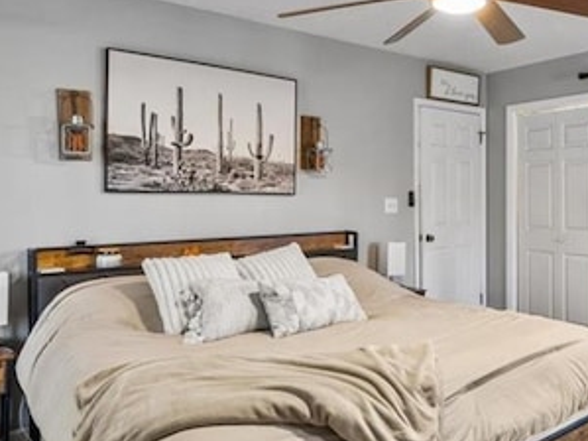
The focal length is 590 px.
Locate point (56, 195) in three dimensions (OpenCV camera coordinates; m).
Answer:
(-1.27, -0.14, 3.64)

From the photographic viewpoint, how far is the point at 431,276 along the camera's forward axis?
512 centimetres

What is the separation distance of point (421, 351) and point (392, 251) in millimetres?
2466

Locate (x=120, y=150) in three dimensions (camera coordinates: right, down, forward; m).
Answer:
(-0.98, -0.42, 3.77)

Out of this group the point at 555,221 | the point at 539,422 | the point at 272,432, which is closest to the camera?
the point at 272,432

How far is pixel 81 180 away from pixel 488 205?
3479 mm

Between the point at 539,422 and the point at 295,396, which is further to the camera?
the point at 539,422

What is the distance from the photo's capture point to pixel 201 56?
4.01 metres

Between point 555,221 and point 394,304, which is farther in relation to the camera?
point 555,221

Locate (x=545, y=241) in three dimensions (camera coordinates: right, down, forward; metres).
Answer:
(2.25, 0.19, 4.92)

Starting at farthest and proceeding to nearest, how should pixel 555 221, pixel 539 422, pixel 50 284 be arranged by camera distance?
1. pixel 555 221
2. pixel 50 284
3. pixel 539 422

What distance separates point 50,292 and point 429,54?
3.29 m

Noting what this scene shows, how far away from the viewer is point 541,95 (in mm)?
4843

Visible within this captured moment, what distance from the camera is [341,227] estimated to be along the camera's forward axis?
15.1 ft

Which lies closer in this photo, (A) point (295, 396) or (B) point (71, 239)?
(A) point (295, 396)

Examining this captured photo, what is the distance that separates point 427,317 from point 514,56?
2.85 metres

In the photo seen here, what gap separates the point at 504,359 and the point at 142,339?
5.19ft

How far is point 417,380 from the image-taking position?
1936mm

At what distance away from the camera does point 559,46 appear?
14.4ft

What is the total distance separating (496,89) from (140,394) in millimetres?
4491

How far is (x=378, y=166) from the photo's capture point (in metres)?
4.77

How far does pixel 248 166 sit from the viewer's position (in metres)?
4.16

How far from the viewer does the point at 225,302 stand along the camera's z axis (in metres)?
3.00
